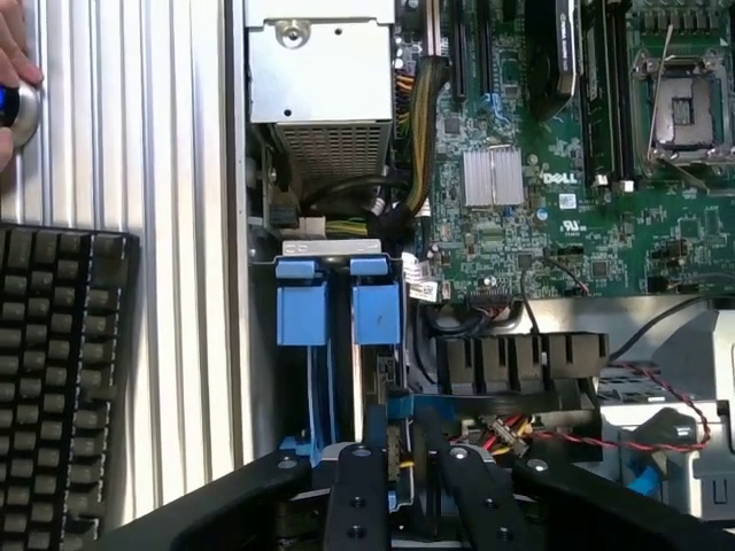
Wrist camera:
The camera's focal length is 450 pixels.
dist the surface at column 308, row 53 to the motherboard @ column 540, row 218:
0.22 meters
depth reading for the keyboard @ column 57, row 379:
0.32 meters
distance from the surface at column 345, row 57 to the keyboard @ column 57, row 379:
0.30 meters
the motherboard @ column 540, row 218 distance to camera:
0.34 meters
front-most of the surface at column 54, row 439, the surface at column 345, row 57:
The surface at column 345, row 57
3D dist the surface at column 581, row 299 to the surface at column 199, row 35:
0.38 meters
